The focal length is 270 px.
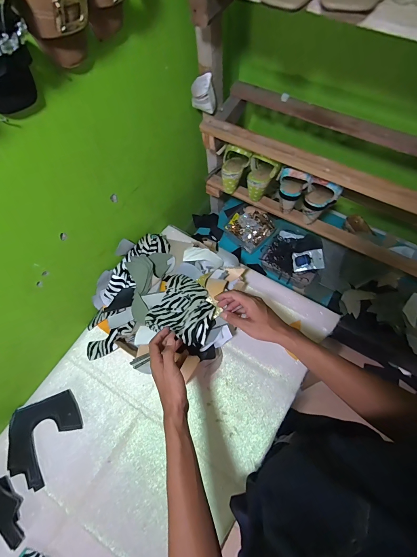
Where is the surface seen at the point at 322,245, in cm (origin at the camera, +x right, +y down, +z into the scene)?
(39.0, -11.3, 91.4)

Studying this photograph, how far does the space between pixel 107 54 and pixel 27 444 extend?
0.879 metres

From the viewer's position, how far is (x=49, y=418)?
70.1 cm

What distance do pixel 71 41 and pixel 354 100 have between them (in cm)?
74.7

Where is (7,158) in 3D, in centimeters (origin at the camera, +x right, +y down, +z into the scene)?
(-30.5, -18.1, 40.6)

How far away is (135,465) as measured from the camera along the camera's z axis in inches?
25.90

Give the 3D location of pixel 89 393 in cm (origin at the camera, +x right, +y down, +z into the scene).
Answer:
(-32.5, 31.4, 73.0)

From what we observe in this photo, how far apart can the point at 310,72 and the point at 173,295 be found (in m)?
0.739

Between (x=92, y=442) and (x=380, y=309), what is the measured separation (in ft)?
3.109

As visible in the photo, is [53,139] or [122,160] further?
[122,160]

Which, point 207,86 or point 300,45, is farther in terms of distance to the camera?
point 300,45

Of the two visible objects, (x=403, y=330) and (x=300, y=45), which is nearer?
(x=300, y=45)

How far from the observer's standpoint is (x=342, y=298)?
909mm

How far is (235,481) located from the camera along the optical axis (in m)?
0.631

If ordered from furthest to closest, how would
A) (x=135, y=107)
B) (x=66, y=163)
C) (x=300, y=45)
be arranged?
(x=300, y=45)
(x=135, y=107)
(x=66, y=163)

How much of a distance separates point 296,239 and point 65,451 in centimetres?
95.2

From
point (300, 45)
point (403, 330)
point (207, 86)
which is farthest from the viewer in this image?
point (403, 330)

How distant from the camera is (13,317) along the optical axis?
582 millimetres

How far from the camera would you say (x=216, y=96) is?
2.242 ft

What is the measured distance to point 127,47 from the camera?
48.8 cm

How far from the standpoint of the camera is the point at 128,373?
2.444 feet

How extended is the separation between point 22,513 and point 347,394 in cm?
77.3

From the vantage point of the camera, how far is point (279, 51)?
756 mm
